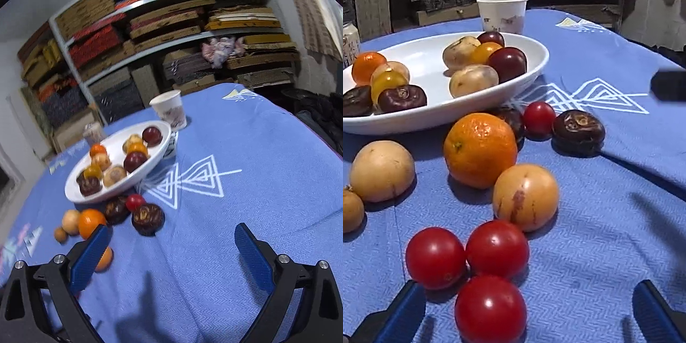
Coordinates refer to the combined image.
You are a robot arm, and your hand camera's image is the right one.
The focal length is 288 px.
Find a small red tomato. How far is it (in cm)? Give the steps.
Location: (539, 118)
Opposite edges: (537, 139), (540, 101)
Span in pixels = √((540 − 537)² + (139 − 101)²) = 38 px
Real span ≈ 3.1 cm
Depth = focal length × real span / span in pixels = 288 × 3.1 / 38 = 23.5 cm
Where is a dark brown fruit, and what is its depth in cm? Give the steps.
Location: (578, 132)
Opposite edges: (553, 129), (604, 138)
Span in pixels = √((604 − 553)² + (138 − 129)²) = 52 px
Real span ≈ 3.9 cm
Depth = focal length × real span / span in pixels = 288 × 3.9 / 52 = 21.6 cm
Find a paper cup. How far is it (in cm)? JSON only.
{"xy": [502, 15], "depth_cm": 32.7}
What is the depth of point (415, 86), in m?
0.22
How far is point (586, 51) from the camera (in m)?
0.39
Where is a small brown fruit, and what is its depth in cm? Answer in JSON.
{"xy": [344, 210], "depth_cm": 14.6}
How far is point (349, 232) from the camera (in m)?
0.16
